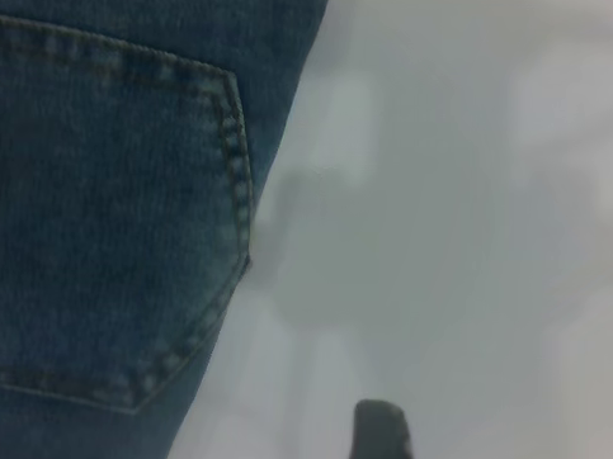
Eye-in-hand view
What's the camera's distance to the spot at pixel (528,393)?
(a) 31.0 cm (b) 55.6 cm

a

How far back from the lens is the spot at pixel (250,312)?
(a) 42.4 cm (b) 18.3 cm (c) 64.6 cm (d) 27.9 cm

d

Check whether the distance from the camera to the spot at pixel (385,22) exceeds 13 cm.
(a) Yes (b) No

a

please estimate depth for the spot at pixel (347,23)
(a) 26.3 cm (b) 17.0 cm (c) 40.8 cm (d) 63.1 cm

a

